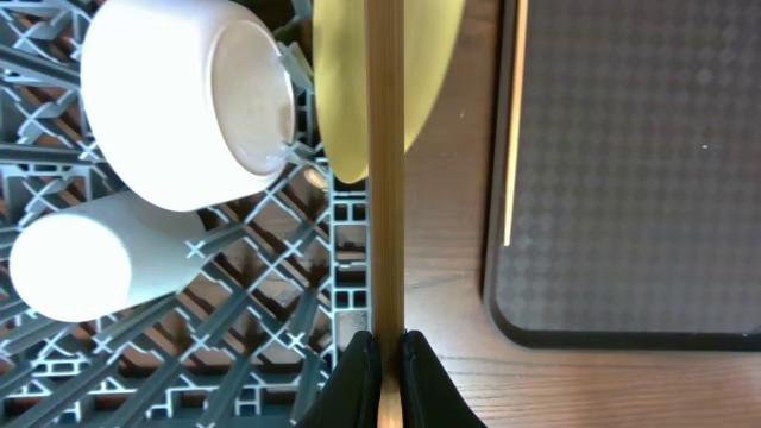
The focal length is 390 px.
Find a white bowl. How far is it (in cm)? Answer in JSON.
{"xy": [188, 89], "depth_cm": 16.5}
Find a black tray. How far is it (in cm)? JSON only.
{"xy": [624, 271], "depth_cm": 32.5}
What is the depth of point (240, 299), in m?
0.288
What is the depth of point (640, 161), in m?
0.316
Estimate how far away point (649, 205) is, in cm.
32.1
